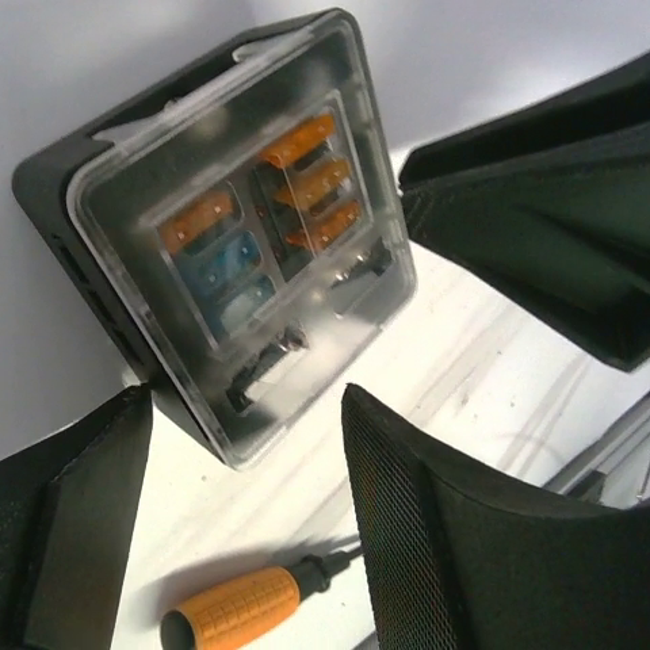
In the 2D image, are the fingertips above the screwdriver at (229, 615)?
Yes.
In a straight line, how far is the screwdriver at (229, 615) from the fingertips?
About 9.1 cm.
